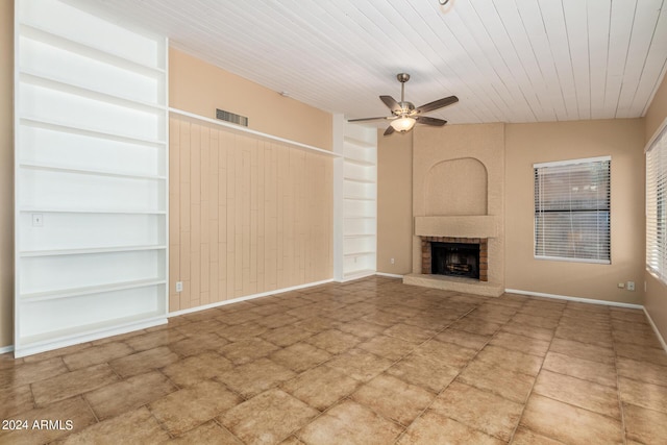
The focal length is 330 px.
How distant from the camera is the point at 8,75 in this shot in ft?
9.63

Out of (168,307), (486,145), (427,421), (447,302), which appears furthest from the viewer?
(486,145)

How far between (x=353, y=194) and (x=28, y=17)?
520cm

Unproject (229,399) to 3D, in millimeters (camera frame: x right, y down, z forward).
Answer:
(-697, 1190, 2217)

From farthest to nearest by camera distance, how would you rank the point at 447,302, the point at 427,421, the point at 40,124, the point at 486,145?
the point at 486,145 > the point at 447,302 > the point at 40,124 > the point at 427,421

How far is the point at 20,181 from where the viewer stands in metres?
2.87

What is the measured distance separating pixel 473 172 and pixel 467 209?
0.69 metres

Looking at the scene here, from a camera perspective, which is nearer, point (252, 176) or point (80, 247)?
point (80, 247)

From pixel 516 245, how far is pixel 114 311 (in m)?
5.93

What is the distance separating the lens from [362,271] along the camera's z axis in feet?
22.6

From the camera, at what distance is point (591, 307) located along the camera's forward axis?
4.71 meters

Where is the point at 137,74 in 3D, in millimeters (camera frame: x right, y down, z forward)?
(-2175, -1638, 3652)

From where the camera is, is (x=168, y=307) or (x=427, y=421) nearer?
(x=427, y=421)

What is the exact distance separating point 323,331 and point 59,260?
2683 millimetres

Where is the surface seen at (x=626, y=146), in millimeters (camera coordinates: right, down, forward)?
(4231, -1097, 4758)

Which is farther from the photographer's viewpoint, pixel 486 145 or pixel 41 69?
pixel 486 145

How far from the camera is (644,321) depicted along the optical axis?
13.4 ft

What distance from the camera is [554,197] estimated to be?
531cm

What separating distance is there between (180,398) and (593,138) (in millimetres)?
6207

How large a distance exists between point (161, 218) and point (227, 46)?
2088 millimetres

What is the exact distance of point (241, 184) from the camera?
4.75 metres

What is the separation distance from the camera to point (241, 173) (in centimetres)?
475

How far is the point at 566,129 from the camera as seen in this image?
5203 mm
